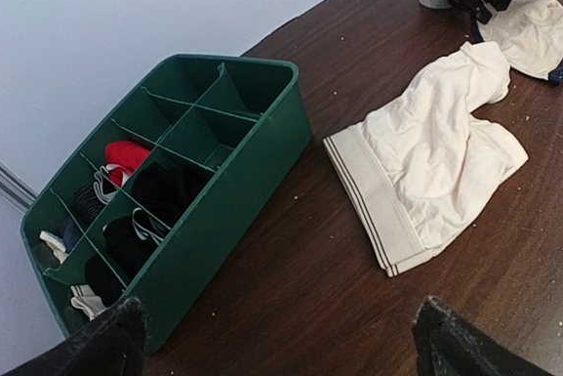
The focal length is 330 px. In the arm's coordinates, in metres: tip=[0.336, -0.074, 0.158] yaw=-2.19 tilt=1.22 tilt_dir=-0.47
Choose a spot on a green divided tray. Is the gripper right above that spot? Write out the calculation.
Green divided tray: pixel (226, 117)
Where the gripper would land: (357, 365)
Gap right in the image ≈ -0.088 m
Gap up in the image ≈ 0.220 m
Image right, in the arm's axes = (cos(yaw), sin(yaw)) = (cos(-2.19), sin(-2.19)) = (-0.580, -0.814)
Image up, in the arm's axes = (-sin(yaw), cos(yaw)) = (0.814, -0.580)
Move = gap right × image right + gap up × image up = -0.088 × (-0.580, -0.814) + 0.220 × (0.814, -0.580) = (0.230, -0.056) m
Target = tip + move = (0.336, -0.074) + (0.230, -0.056) = (0.566, -0.130) m
Length of the move = √(0.230² + (-0.056)²) = 0.237 m
Lined up (within 0.02 m)? 0.237 ≥ 0.02, so no
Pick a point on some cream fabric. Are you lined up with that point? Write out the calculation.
Cream fabric: pixel (420, 166)
Where the gripper would land: (357, 365)
Gap right in the image ≈ 0.075 m
Gap up in the image ≈ 0.142 m
Image right, in the arm's axes = (cos(yaw), sin(yaw)) = (cos(-2.19), sin(-2.19)) = (-0.580, -0.814)
Image up, in the arm's axes = (-sin(yaw), cos(yaw)) = (0.814, -0.580)
Move = gap right × image right + gap up × image up = 0.075 × (-0.580, -0.814) + 0.142 × (0.814, -0.580) = (0.072, -0.143) m
Target = tip + move = (0.336, -0.074) + (0.072, -0.143) = (0.408, -0.217) m
Length of the move = √(0.072² + (-0.143)²) = 0.160 m
Lined up (within 0.02 m)? 0.160 ≥ 0.02, so no
